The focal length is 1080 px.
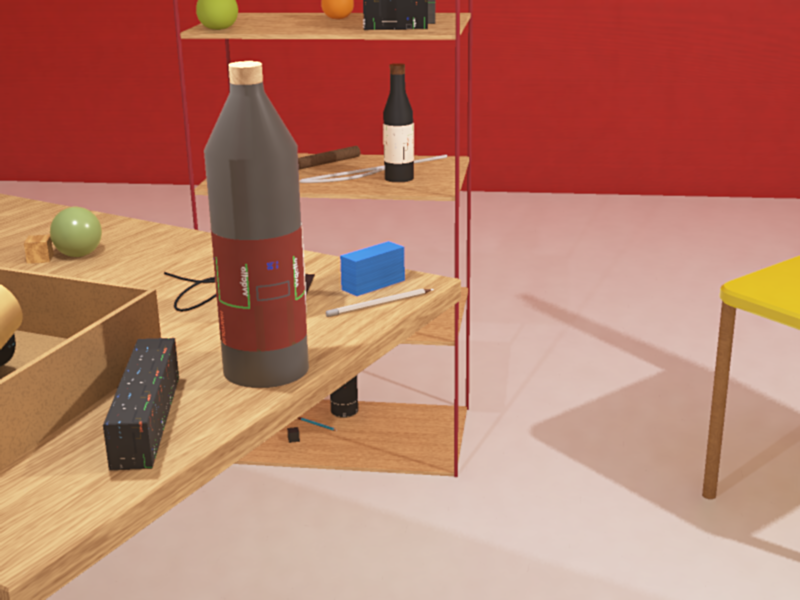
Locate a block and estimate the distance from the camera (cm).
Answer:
(372, 268), 130.4 cm

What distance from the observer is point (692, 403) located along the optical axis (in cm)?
261.0

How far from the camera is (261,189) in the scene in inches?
39.42

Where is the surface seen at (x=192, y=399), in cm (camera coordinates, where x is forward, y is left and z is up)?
(105.5, 20.2, -9.7)

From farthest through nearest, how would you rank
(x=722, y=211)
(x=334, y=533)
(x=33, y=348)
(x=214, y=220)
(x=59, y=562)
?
(x=722, y=211) → (x=334, y=533) → (x=33, y=348) → (x=214, y=220) → (x=59, y=562)

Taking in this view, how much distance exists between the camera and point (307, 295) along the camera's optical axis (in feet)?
4.28

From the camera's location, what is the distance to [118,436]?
36.24 inches

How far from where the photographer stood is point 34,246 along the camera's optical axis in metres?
1.42

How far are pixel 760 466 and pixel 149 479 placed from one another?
174.0 centimetres

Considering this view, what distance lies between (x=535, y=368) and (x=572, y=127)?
5.364ft

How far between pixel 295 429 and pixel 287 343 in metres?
1.41

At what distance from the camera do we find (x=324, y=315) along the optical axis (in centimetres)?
124.6

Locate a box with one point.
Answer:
(141,405)

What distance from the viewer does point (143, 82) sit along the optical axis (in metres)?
4.33

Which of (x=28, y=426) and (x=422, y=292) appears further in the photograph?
(x=422, y=292)

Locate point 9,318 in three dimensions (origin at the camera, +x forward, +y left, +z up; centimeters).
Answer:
(101.4, 36.5, -1.7)

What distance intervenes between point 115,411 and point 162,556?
3.978ft

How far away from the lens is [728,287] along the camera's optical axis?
205.9 centimetres

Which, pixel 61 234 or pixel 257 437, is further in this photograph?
pixel 61 234
